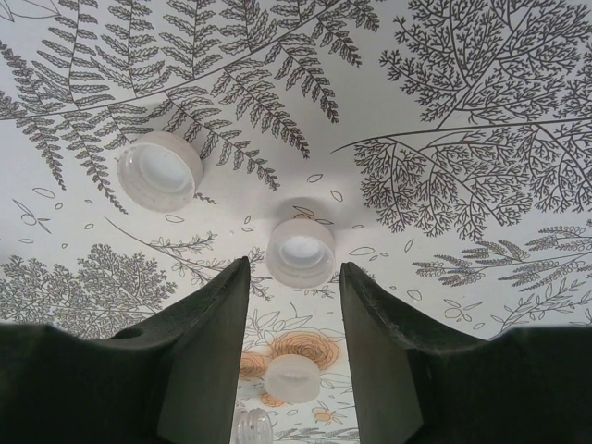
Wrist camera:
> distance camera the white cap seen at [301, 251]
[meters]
About 0.17 m.
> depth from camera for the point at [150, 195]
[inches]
About 6 in.
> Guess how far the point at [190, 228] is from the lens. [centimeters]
About 17 cm.
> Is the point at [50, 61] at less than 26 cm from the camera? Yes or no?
Yes.
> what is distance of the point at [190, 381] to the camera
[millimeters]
About 68 mm.
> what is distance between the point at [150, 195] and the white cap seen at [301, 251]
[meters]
About 0.07 m.
